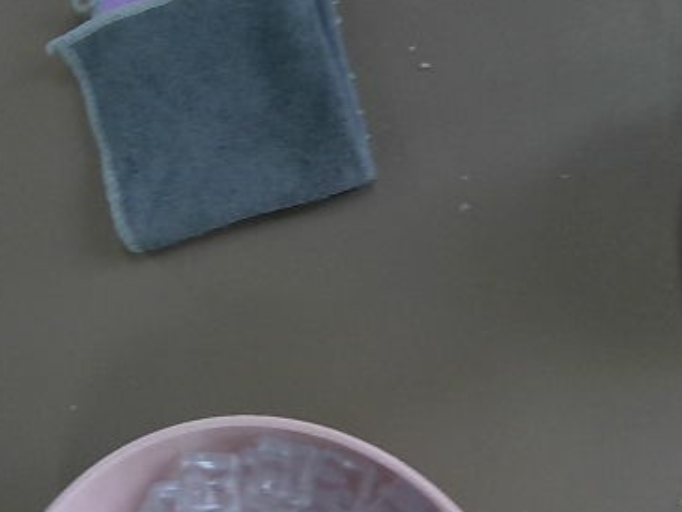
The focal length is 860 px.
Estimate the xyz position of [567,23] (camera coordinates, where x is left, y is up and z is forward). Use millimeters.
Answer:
(-101, 104, 390)

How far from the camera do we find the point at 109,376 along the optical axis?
0.413 meters

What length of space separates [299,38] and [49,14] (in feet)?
0.450

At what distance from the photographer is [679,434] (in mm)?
354

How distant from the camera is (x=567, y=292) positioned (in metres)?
0.373

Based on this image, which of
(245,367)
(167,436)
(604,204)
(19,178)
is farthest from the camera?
(19,178)

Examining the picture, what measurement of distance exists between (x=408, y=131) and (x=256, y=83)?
0.073 m

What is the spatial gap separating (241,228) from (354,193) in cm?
5.6

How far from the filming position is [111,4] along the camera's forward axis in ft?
1.400

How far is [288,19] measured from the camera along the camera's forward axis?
0.402 metres

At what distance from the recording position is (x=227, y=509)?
0.327m

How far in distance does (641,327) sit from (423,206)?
10.9 centimetres

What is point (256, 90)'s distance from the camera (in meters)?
0.406

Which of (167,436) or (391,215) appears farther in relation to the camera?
(391,215)

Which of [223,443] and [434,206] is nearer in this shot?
[223,443]

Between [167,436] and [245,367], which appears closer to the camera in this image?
[167,436]

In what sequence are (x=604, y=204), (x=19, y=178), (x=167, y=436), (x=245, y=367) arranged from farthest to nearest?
(x=19, y=178) → (x=245, y=367) → (x=604, y=204) → (x=167, y=436)

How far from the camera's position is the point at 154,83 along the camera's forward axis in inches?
16.46

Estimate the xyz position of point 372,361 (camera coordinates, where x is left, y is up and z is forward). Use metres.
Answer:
(-0.014, -0.048, 0.387)

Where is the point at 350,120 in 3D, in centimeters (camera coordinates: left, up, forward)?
(-0.4, 6.0, 38.6)

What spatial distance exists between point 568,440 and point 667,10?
0.193 meters

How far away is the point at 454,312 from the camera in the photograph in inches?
15.03
